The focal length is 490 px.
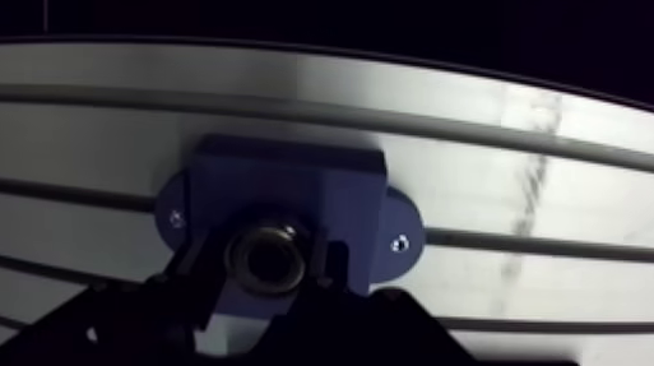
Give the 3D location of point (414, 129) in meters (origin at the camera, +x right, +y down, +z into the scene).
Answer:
(0.036, -0.022, 0.199)

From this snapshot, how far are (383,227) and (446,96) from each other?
0.060 metres

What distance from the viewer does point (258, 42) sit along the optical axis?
18.9cm

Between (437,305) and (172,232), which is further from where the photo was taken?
(437,305)

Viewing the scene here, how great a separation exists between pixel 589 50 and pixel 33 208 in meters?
0.275

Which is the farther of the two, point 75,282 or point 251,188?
point 75,282

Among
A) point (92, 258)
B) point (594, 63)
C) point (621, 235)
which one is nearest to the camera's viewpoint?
point (594, 63)

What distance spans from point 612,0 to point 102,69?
220 millimetres

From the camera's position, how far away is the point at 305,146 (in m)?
0.195

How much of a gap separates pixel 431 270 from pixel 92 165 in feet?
0.545

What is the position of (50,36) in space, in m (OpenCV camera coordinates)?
(-0.126, -0.067, 0.189)

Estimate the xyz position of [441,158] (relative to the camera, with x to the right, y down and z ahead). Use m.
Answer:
(0.048, -0.010, 0.199)

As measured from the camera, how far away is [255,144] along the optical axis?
0.631 feet

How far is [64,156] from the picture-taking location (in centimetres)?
20.8

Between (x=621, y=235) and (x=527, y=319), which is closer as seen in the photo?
(x=621, y=235)

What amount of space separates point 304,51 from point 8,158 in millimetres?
159

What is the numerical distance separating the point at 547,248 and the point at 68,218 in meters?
0.238

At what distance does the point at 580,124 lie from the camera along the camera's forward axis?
0.189 m

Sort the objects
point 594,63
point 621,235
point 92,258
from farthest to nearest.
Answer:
point 92,258, point 621,235, point 594,63

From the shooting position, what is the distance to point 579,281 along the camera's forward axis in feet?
0.727

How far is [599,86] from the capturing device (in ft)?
0.612

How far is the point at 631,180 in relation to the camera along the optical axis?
0.198 m

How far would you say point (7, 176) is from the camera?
0.214 meters
